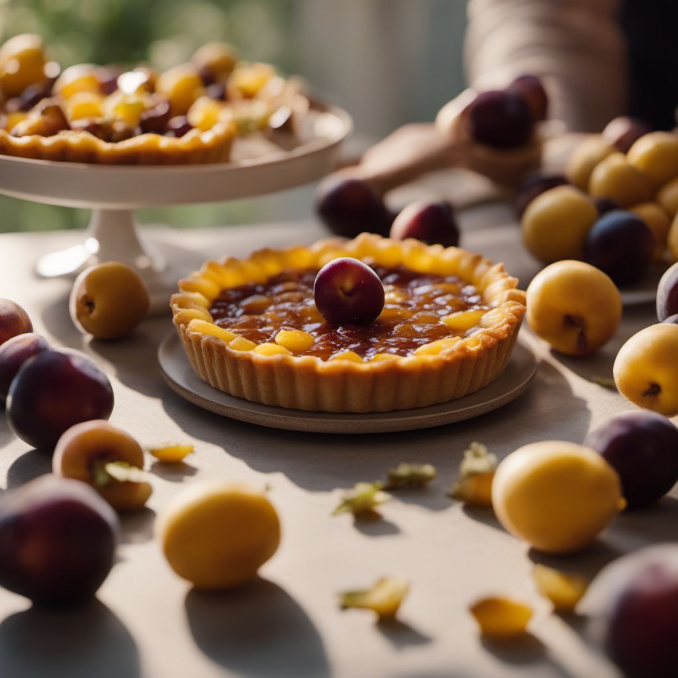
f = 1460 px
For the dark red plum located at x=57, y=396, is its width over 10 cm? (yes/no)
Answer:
No
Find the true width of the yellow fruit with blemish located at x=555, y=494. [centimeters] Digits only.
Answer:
5.1
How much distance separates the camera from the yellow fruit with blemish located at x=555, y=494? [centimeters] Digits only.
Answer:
57.2
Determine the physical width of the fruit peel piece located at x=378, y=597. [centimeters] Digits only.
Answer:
1.4
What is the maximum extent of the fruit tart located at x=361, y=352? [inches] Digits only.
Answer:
6.8
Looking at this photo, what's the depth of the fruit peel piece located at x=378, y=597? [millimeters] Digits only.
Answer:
554
